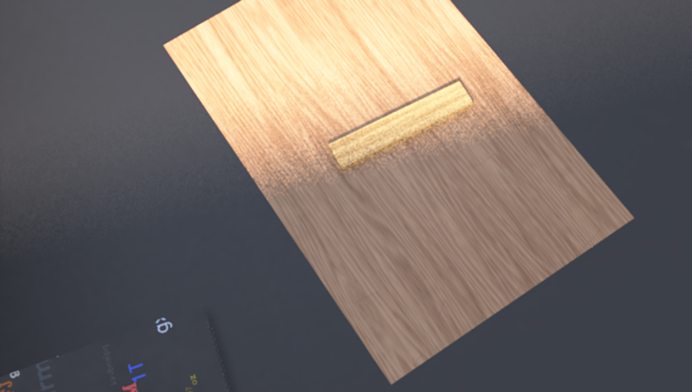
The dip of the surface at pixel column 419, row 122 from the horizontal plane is 0 degrees.
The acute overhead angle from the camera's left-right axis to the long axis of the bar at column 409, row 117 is 27 degrees.
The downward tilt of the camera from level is 69 degrees.
